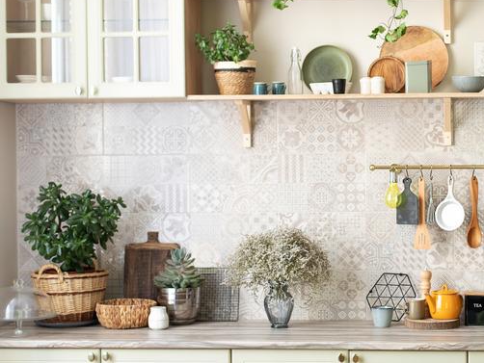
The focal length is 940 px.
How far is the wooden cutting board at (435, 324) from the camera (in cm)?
360.0
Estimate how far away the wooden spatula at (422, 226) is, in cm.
381.2
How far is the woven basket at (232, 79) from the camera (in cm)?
368.8
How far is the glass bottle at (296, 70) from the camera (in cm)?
384.6
